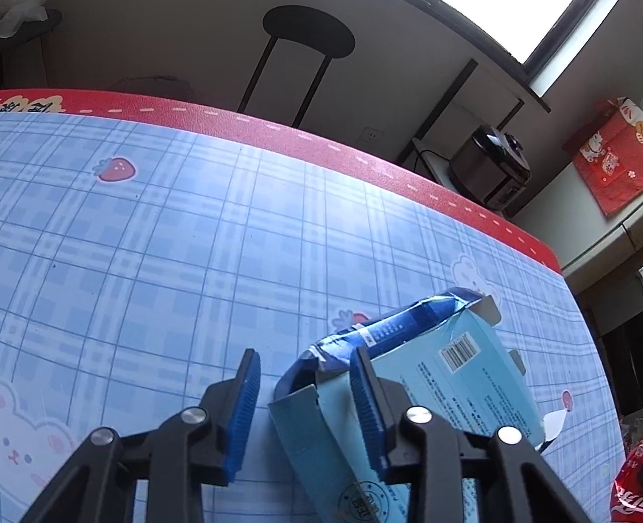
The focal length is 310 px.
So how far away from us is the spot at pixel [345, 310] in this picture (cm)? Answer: Approximately 17 cm.
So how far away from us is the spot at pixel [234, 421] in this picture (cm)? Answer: Approximately 7 cm.
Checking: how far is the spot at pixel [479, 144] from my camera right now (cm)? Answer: Approximately 91 cm.
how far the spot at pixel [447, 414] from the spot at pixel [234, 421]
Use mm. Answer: Approximately 110 mm.
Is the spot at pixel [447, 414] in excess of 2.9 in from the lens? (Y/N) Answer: Y.
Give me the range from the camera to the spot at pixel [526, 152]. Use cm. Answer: Approximately 126 cm.
